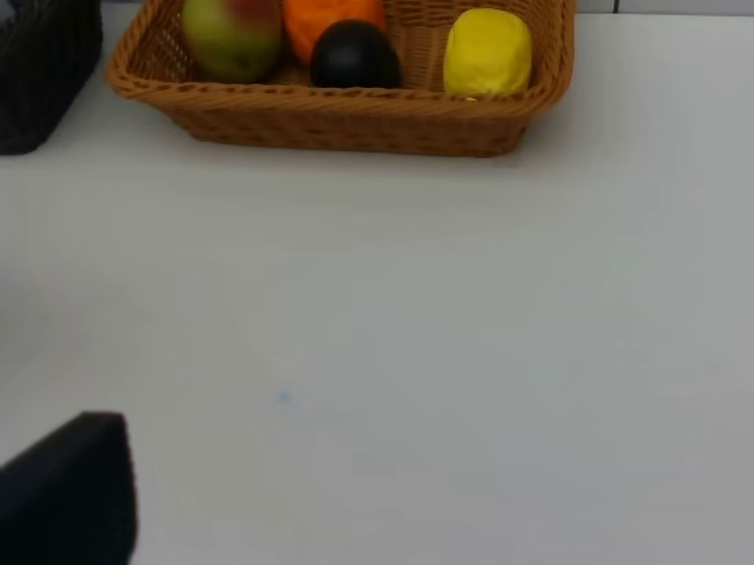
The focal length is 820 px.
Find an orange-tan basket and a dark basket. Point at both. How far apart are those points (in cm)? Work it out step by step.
Orange-tan basket: at (345, 127), depth ~ 52.4 cm
Dark basket: at (48, 29), depth ~ 54.0 cm
Gap across the image ~ 20.3 cm
Depth gap = 54.0 - 52.4 = 1.6 cm
Straight-line distance = sqrt(gap across the image**2 + depth gap**2) = sqrt(20.3**2 + 1.6**2) = 20.4 cm
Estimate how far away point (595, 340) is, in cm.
44.8
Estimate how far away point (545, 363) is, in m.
0.440
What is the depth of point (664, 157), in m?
0.545
